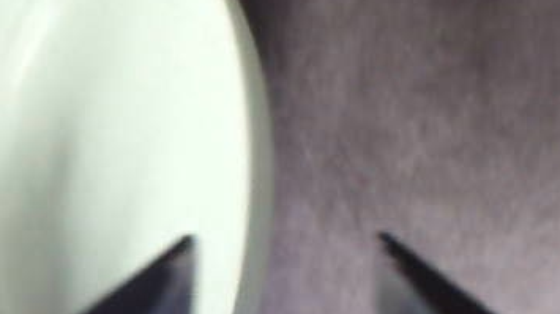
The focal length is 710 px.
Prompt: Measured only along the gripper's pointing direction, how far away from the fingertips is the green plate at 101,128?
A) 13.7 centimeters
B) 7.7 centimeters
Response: A

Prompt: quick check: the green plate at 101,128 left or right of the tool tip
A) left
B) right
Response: A

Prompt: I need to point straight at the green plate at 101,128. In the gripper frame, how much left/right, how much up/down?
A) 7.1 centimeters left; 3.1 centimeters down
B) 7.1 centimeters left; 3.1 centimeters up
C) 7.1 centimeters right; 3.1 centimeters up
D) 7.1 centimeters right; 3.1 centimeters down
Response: A

